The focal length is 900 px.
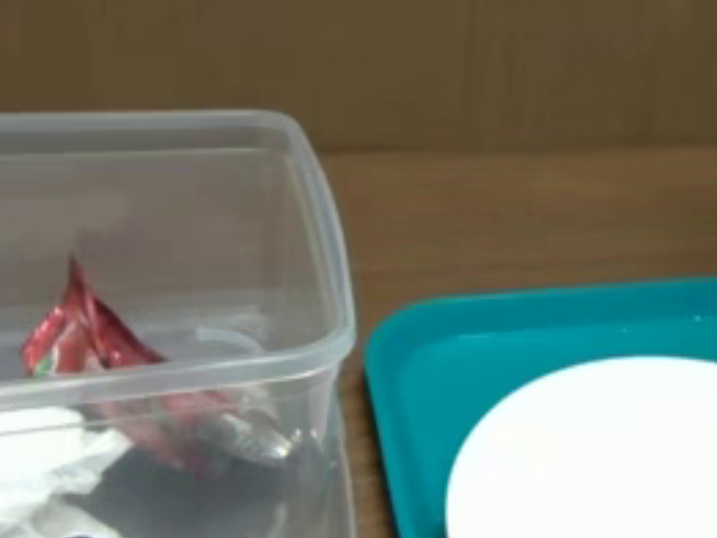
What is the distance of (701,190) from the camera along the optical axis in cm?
58.5

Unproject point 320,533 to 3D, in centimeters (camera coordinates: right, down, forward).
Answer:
(-1.2, 9.1, 31.5)

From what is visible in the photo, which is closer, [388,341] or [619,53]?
[388,341]

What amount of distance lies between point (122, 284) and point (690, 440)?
256mm

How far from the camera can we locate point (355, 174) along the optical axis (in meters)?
0.596

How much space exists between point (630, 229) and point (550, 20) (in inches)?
6.34

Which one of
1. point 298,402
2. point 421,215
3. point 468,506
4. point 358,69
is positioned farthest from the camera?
point 358,69

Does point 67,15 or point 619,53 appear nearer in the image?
point 67,15

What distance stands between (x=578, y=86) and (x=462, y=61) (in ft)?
0.286

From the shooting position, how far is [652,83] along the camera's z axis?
2.058 feet

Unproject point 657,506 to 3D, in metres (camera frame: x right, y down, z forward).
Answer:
(0.112, 0.090, 0.321)

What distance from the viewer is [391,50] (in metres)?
0.597

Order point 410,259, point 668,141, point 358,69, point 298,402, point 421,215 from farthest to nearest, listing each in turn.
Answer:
point 668,141, point 358,69, point 421,215, point 410,259, point 298,402

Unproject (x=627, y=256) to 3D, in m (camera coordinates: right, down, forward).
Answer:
(0.157, -0.007, 0.504)

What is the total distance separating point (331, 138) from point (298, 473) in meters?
0.375

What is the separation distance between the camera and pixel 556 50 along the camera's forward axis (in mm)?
607

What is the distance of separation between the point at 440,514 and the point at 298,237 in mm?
118

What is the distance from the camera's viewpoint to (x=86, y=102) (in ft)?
1.956

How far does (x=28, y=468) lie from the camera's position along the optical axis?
30.4 centimetres

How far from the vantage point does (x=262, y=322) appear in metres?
0.432

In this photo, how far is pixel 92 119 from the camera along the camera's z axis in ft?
1.277

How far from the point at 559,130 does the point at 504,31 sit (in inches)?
3.39

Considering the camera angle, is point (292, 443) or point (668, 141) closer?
point (292, 443)
